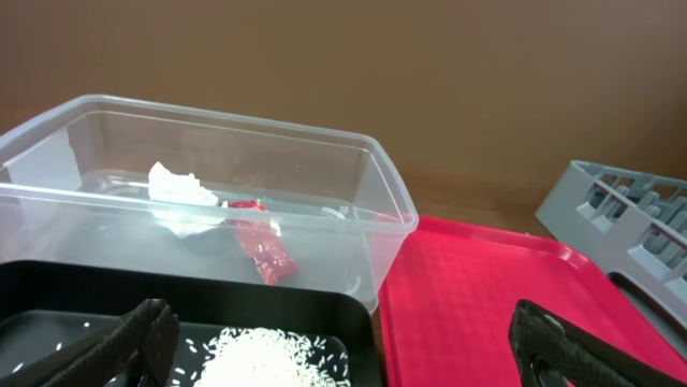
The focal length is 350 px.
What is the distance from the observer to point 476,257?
0.427 m

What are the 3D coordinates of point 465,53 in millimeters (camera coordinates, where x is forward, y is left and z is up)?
(551, -191, 224)

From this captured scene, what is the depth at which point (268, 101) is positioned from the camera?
567 millimetres

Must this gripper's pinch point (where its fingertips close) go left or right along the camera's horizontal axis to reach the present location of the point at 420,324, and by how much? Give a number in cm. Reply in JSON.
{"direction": "right", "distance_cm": 7.0}

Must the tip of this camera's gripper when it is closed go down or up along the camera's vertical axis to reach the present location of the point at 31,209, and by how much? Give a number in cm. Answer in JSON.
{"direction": "up", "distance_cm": 2.4}

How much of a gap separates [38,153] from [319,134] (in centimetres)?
25.4

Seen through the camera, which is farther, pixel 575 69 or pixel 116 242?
pixel 575 69

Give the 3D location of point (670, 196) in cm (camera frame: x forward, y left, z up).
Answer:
(57.5, -54.3, -0.3)

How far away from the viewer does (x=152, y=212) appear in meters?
0.227

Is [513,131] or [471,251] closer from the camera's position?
[471,251]

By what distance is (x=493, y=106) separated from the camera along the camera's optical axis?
60.0 cm

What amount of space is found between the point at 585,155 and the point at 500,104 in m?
0.220

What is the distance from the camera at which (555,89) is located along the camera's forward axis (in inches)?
23.33

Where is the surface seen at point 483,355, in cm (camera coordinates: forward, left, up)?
(30.2, -12.1, -14.0)

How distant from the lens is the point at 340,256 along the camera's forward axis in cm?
27.6

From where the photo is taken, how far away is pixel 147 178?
0.396 meters

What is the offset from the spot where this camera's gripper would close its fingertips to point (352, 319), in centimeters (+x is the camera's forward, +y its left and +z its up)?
(17.6, -0.7, -6.4)

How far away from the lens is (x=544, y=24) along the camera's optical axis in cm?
53.6

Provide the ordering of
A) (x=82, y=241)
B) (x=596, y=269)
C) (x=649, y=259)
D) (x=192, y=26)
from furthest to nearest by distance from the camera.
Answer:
(x=192, y=26) > (x=596, y=269) > (x=649, y=259) > (x=82, y=241)

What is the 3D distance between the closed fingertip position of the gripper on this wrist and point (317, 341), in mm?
203

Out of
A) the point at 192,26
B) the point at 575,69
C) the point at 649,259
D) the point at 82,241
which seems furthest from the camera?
the point at 575,69

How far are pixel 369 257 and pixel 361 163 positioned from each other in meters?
0.161

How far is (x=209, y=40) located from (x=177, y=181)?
0.934 ft

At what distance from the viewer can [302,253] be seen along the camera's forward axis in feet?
0.879

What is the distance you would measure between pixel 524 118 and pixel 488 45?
0.499ft

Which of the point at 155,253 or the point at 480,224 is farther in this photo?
the point at 480,224

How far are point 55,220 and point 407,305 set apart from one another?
28.6 cm
